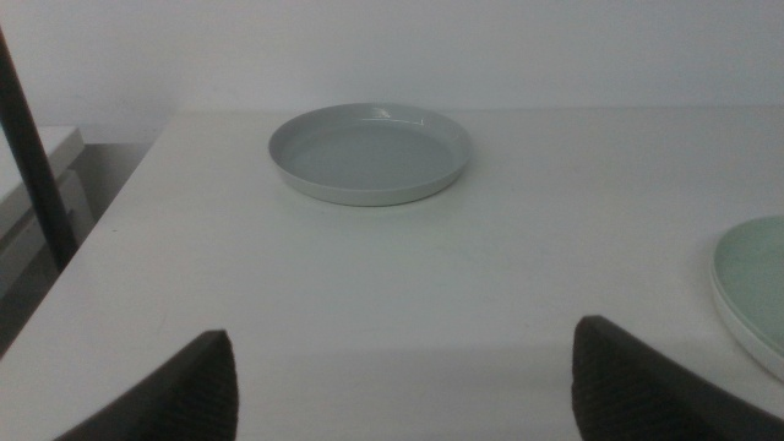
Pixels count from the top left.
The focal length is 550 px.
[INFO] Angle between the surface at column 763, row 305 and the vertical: 90 deg
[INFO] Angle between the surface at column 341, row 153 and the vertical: 90 deg
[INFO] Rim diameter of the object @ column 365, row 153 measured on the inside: 17.7 cm
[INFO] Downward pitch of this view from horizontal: 32 deg
